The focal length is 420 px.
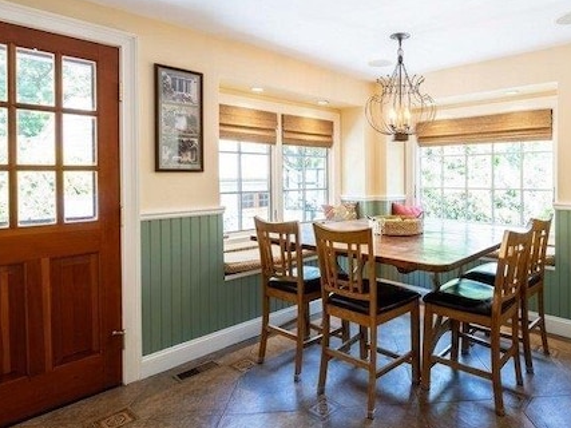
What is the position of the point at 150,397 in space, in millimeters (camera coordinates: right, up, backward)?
(-763, -1057, -2653)

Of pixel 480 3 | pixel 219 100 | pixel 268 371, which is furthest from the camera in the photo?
pixel 219 100

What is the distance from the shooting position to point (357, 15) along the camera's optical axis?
101 inches

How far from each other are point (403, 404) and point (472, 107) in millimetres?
2852

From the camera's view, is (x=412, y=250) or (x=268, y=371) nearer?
(x=412, y=250)

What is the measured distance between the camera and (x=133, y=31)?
267cm

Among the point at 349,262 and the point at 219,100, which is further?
the point at 219,100

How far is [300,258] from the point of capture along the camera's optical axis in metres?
2.62

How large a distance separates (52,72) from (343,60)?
2.19 metres

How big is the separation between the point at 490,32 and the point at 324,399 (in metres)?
2.68

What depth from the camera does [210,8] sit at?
2.55 m

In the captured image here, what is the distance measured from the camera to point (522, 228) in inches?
143

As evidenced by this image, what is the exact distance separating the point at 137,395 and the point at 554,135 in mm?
3674

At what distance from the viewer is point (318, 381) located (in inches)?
101

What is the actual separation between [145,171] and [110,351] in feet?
3.64

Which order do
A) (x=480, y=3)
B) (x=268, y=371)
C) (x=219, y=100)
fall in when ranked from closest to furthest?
(x=480, y=3), (x=268, y=371), (x=219, y=100)

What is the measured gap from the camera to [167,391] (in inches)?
107

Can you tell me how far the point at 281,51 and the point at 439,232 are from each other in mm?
1935

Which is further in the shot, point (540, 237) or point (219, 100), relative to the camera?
point (219, 100)

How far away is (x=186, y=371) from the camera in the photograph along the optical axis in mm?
2954

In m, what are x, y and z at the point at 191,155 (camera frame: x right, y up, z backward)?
(-0.64, 0.42, -2.99)

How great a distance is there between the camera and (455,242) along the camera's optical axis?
103 inches

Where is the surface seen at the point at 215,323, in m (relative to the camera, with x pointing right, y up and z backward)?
(-0.49, -0.79, -3.25)
